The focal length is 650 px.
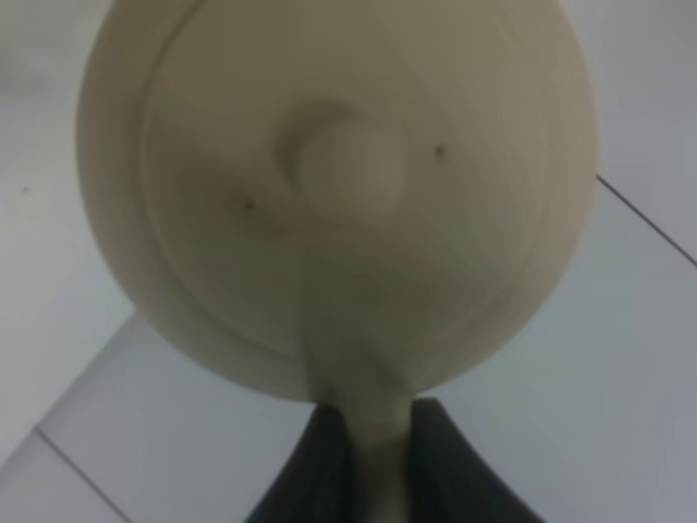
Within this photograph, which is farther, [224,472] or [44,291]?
[224,472]

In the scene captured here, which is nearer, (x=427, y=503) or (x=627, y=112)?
(x=427, y=503)

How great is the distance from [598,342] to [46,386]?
375 millimetres

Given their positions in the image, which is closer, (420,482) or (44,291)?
(420,482)

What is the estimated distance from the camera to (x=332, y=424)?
0.343ft

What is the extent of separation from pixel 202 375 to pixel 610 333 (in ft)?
0.967

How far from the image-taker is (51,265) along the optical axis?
0.295 meters

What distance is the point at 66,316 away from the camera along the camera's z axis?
0.362 meters

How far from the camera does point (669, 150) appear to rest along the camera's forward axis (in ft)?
1.401

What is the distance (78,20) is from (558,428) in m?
0.416

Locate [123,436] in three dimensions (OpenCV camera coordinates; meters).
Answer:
(-0.168, 0.129, 0.500)

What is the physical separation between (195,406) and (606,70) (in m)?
0.367

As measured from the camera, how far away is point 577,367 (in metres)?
0.468

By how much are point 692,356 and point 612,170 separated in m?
0.143

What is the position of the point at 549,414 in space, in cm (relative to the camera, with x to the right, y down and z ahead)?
(14.7, 10.8, 47.8)

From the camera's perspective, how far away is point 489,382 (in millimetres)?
481

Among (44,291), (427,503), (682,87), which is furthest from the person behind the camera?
(682,87)

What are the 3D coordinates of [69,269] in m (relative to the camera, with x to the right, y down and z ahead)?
(-0.132, 0.002, 0.316)

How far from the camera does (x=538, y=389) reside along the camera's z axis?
0.476m

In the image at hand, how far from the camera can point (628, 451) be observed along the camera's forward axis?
1.557ft

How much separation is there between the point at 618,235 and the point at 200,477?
0.347 meters

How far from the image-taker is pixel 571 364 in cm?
46.9

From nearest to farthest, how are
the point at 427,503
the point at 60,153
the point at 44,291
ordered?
the point at 427,503 < the point at 60,153 < the point at 44,291
